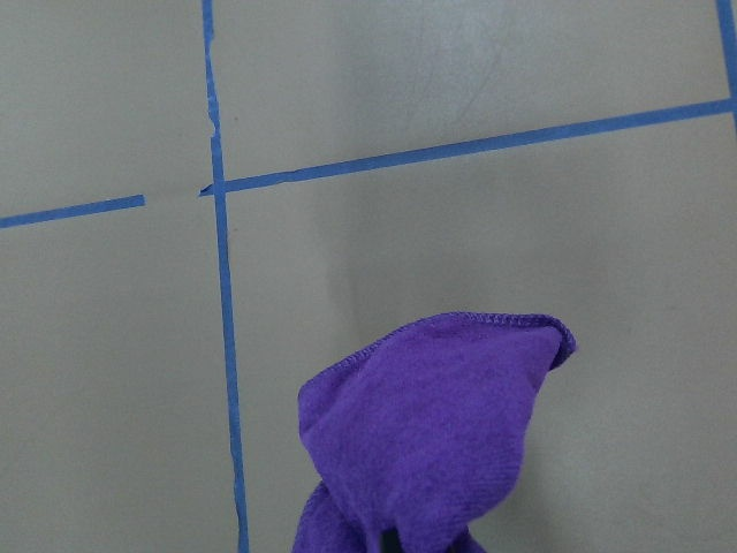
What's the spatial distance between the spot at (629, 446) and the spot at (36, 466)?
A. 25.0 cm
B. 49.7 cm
B.
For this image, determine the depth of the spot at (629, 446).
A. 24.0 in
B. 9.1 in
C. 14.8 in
C.
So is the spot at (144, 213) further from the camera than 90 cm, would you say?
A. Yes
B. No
B.
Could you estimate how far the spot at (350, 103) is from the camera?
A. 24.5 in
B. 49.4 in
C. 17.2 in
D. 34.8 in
C.
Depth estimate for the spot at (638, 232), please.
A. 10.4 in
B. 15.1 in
B.
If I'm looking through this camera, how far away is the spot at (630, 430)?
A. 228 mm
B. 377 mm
B.
